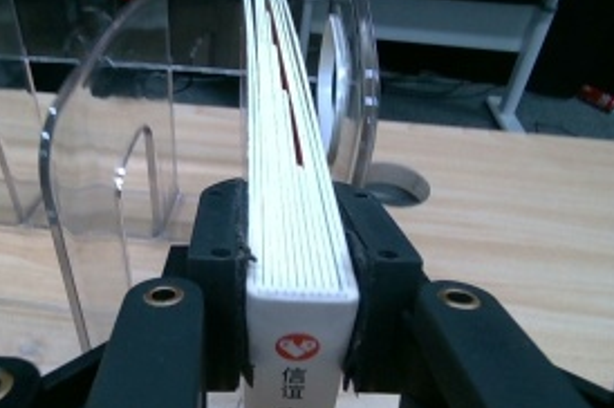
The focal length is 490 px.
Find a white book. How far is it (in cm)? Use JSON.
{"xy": [301, 281], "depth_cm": 7.5}
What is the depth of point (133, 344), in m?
0.061
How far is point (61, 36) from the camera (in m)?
0.246
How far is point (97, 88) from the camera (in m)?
0.156
